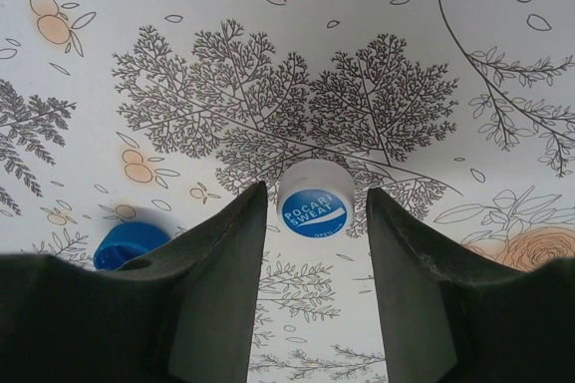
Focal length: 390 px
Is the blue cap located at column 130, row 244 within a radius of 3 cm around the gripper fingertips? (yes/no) no
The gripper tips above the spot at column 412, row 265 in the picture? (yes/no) yes
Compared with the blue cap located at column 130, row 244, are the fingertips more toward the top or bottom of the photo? top
